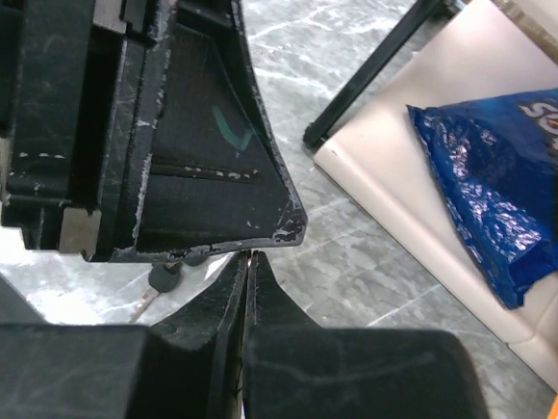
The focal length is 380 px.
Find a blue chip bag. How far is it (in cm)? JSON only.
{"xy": [494, 149], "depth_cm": 30.0}
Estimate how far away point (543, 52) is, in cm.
37.3
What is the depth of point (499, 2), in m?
0.38
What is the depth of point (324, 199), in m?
0.34
